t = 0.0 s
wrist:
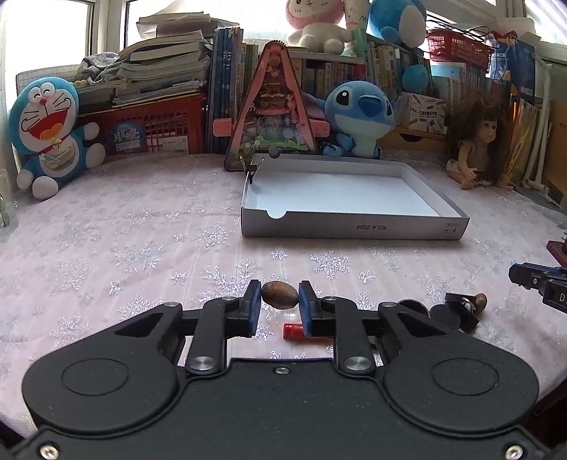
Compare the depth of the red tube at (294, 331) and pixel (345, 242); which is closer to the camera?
the red tube at (294, 331)
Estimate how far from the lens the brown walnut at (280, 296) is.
approximately 14.6 cm
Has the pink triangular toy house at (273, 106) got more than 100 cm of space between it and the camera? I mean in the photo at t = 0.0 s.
no
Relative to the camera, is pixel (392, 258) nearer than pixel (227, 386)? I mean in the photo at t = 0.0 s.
no
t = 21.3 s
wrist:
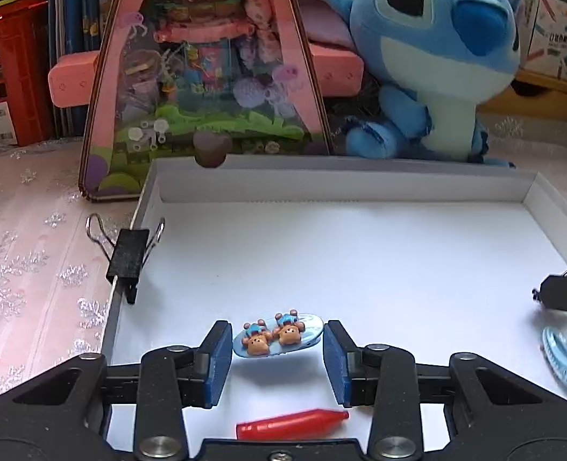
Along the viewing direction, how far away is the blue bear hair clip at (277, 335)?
approximately 15.7 cm
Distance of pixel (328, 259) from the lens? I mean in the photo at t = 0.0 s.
approximately 26.6 cm
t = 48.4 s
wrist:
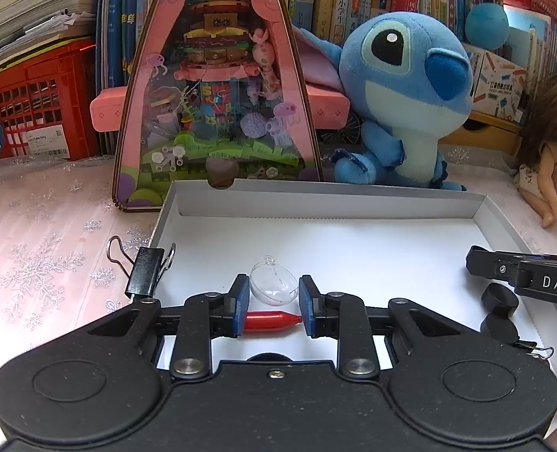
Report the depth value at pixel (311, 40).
approximately 23.3 cm
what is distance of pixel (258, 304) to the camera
approximately 16.5 cm
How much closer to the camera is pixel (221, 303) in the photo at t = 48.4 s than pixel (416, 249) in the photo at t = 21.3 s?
13.8 cm
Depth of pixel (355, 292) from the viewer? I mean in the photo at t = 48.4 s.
approximately 18.7 cm
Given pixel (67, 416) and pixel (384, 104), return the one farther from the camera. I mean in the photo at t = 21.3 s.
pixel (384, 104)
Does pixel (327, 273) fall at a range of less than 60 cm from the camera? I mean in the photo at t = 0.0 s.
yes
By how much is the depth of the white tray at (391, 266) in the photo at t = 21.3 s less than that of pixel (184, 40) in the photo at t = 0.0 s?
18.0 cm
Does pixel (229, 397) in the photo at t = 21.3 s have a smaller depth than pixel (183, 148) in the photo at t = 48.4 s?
yes
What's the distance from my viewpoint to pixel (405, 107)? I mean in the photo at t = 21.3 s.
approximately 27.0 cm
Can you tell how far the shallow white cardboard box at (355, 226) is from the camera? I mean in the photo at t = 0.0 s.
approximately 28.7 cm
